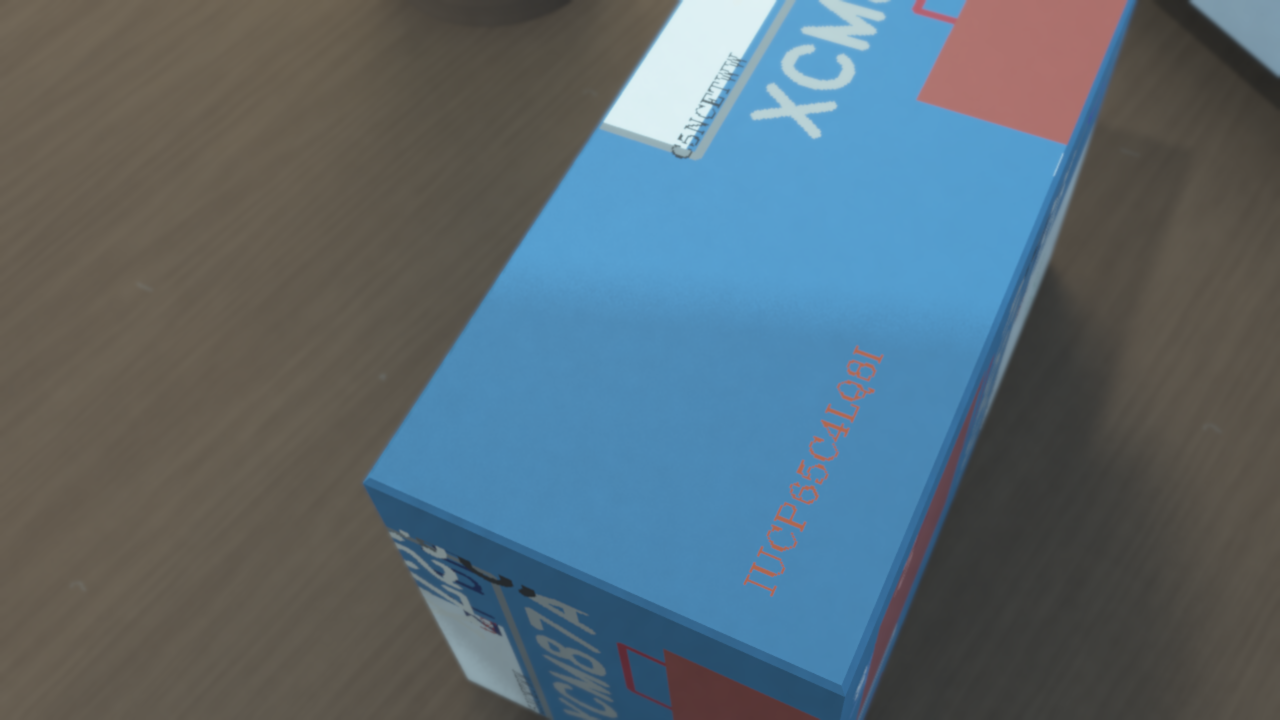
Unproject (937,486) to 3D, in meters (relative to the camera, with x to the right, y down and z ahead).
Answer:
(0.039, 0.017, 0.170)

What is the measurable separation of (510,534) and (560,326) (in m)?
0.031

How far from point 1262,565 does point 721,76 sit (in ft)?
0.428

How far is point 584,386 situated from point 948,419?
4.6 cm

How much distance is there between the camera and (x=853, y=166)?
18.5 cm

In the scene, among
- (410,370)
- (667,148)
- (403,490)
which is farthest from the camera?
(410,370)

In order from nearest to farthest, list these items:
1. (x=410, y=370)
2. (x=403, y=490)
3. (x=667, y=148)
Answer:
(x=403, y=490) → (x=667, y=148) → (x=410, y=370)

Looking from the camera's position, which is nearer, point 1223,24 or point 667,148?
point 667,148

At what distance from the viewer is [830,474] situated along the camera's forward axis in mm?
159

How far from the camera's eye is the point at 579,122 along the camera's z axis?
29.7 cm

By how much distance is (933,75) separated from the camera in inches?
7.59

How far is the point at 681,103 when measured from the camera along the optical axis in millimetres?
193

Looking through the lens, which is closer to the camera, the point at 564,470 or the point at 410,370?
the point at 564,470

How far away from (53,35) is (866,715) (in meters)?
0.255

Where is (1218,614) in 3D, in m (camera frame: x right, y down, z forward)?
(0.101, 0.044, 0.226)

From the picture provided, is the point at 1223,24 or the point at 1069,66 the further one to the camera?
the point at 1223,24

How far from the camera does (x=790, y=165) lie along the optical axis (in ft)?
0.608

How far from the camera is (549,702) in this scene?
0.698ft

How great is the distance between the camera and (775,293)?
0.174 metres

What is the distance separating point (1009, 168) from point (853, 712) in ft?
0.258

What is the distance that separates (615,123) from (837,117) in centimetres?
3.3

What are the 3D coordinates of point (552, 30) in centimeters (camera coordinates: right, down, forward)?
(-2.1, -7.9, 31.3)

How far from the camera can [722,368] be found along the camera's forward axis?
0.551ft
